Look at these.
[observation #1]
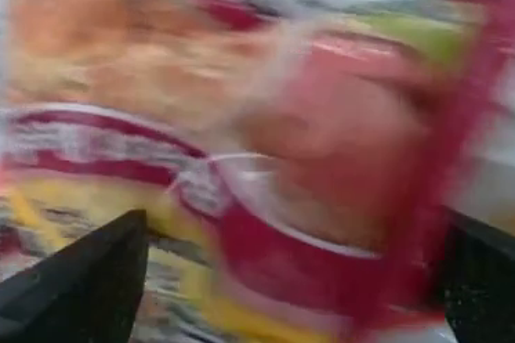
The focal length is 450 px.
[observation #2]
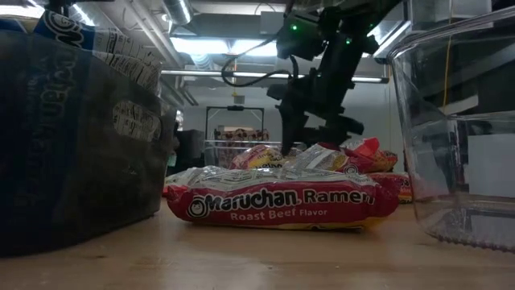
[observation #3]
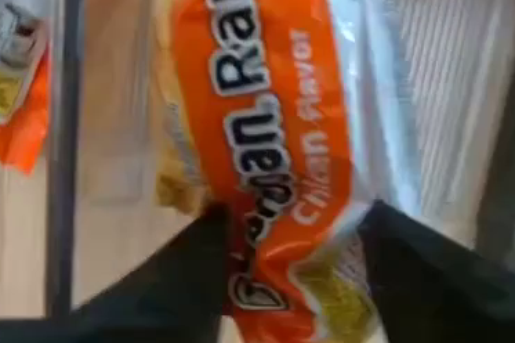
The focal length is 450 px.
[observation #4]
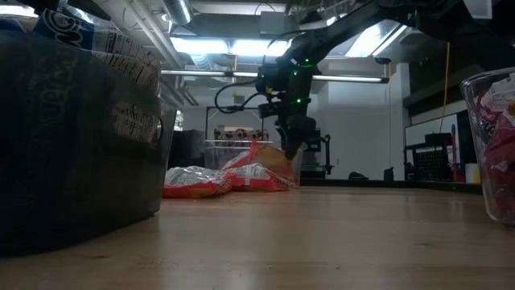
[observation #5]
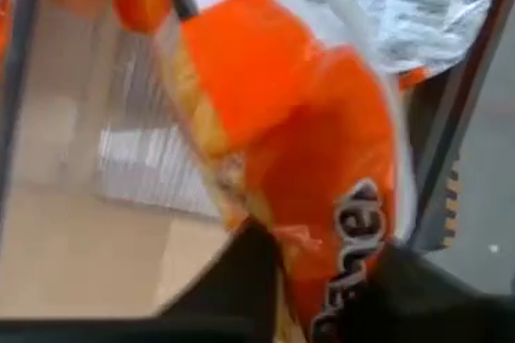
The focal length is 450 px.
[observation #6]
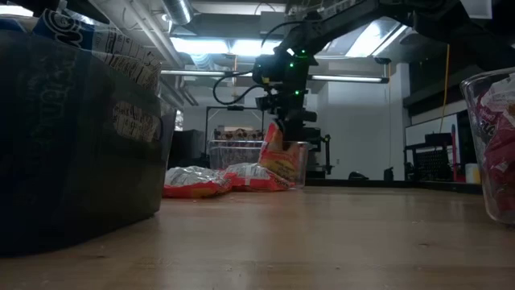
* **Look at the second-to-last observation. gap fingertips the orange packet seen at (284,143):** 41 mm.
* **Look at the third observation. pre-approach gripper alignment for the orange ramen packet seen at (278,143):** 3 mm left, then 27 mm up.
